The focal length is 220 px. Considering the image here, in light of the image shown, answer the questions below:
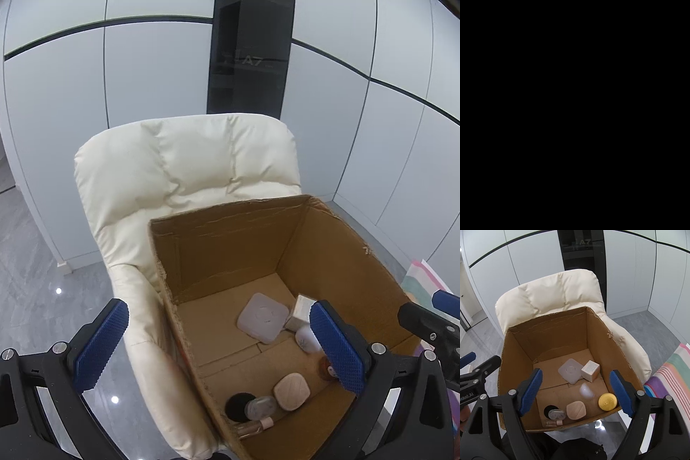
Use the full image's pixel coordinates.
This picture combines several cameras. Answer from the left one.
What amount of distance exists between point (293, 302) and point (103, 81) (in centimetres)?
85.0

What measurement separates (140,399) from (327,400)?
24.66 inches

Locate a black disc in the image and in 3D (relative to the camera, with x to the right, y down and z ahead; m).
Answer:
(237,407), at (0.015, 0.277, 0.257)

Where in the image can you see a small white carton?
(301, 311)

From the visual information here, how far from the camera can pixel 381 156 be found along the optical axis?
3.713 ft

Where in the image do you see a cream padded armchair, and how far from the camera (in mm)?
(185,169), 431 mm

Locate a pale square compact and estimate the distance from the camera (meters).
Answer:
(263, 318), 0.373 meters

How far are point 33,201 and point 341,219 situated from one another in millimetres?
998

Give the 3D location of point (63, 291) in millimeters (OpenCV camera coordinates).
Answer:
(-789, 286, 776)

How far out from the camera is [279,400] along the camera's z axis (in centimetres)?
26.8

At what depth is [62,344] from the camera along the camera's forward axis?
56mm

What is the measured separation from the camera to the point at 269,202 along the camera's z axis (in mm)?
331

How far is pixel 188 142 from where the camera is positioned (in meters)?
0.418

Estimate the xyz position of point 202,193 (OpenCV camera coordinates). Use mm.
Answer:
(-62, -82, 480)

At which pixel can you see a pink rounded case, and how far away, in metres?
(291, 392), 0.279 metres

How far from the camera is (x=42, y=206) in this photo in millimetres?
629

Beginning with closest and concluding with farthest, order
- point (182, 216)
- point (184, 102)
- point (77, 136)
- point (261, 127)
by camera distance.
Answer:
point (182, 216), point (261, 127), point (77, 136), point (184, 102)

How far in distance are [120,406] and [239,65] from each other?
1334 mm

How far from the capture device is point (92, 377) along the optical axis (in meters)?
0.057

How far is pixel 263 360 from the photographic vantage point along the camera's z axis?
0.336 meters

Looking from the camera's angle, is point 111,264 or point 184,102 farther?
point 184,102

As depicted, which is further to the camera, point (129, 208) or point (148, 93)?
point (148, 93)

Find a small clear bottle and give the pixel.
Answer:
(254,426)
